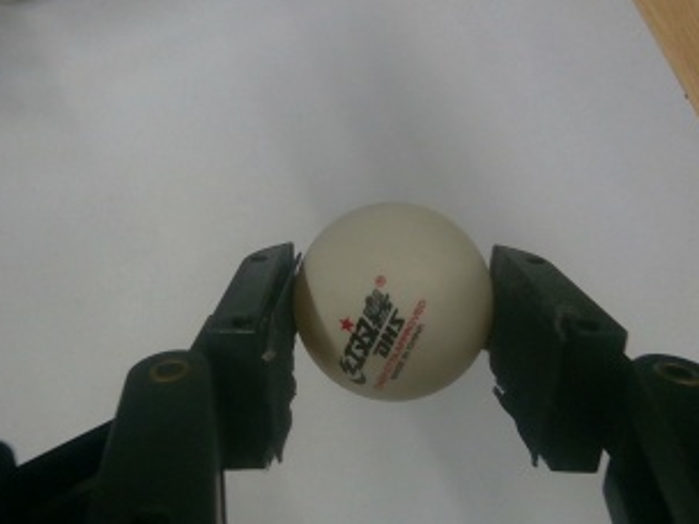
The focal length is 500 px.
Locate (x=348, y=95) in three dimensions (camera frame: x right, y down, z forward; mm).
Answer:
(-1, -99, 296)

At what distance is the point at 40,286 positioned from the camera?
0.851 ft

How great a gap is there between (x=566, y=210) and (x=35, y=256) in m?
0.306

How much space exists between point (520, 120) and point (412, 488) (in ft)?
0.747

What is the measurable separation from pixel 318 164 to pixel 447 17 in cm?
12.7

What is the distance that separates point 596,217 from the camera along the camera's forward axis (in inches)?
12.31

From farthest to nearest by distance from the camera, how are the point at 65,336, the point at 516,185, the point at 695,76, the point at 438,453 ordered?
the point at 695,76
the point at 516,185
the point at 438,453
the point at 65,336

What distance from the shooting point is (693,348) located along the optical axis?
1.025ft

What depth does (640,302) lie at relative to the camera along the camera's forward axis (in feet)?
1.018

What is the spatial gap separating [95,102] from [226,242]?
107mm

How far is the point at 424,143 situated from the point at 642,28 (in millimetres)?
176

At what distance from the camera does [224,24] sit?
290mm

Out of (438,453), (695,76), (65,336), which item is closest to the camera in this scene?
(65,336)

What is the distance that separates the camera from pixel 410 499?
275mm

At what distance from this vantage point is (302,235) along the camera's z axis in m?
0.283

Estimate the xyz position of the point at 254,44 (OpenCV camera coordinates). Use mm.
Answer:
(-56, -128, 291)

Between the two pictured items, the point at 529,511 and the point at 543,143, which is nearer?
the point at 529,511

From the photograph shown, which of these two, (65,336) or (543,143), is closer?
(65,336)

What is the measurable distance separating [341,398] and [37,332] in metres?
0.164

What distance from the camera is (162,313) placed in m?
0.266

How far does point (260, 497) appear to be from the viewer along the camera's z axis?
0.264 metres

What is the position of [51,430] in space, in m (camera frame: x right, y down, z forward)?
(-0.152, 0.086, 0.252)
